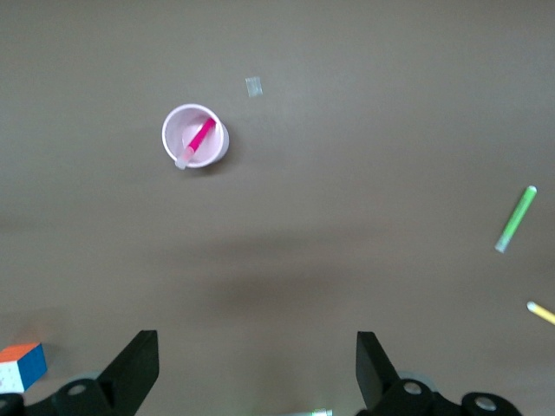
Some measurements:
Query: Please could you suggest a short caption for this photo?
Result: Cup and scattered markers near a gripper
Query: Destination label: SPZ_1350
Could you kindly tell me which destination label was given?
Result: SPZ_1350
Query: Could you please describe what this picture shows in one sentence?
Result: A black robot gripper is above a plain grey-brown surface holding a white cup with a pink marker in it, a green marker, part of a yellow one, and a colourful cube at the left edge.
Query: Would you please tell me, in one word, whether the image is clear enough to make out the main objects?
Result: Yes
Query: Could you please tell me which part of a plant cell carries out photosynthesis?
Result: The chloroplast
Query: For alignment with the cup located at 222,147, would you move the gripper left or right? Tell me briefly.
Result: Left!
